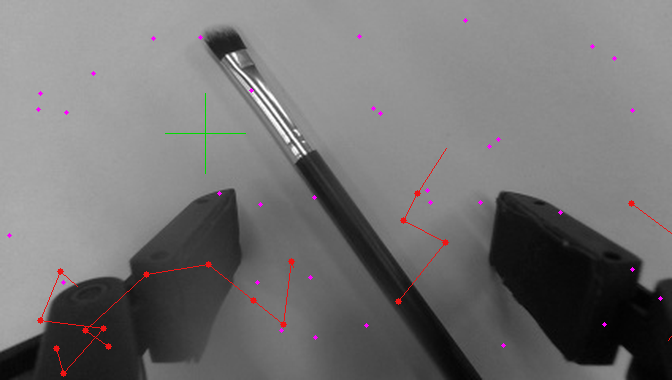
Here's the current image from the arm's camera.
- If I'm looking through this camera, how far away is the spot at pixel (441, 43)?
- That's 0.111 meters.
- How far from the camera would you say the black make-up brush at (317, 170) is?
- Its depth is about 0.102 meters.
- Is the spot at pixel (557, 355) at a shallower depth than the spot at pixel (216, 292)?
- No.
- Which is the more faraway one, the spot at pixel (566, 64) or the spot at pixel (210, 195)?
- The spot at pixel (566, 64) is further.
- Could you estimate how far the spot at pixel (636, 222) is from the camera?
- I'd estimate 0.103 meters.
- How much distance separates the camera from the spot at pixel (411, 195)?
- The depth is 0.105 meters.
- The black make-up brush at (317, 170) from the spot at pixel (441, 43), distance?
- Roughly 0.058 meters in a straight line.
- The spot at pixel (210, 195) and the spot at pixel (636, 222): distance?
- Roughly 0.124 meters in a straight line.
